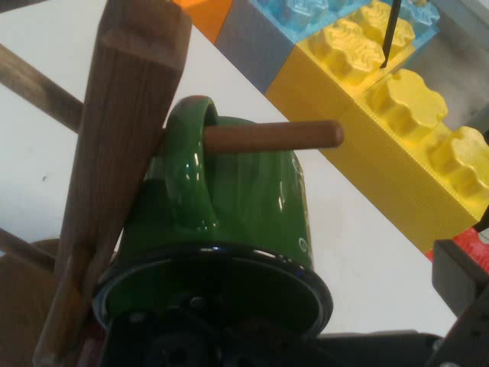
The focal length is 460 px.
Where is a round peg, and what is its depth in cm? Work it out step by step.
Location: (276, 135)
Edge pixels: (205, 140), (343, 134)
Size in pixels = √((343 - 205)² + (140 - 134)²) = 138 px
Physical size ≈ 4.4 cm
Depth = focal length × physical size / size in pixels = 460 × 4.4 / 138 = 14.7 cm
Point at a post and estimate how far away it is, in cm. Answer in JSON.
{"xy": [123, 138], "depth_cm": 13.9}
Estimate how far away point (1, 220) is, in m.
0.39
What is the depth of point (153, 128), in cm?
13.8
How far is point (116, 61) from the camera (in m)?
0.12
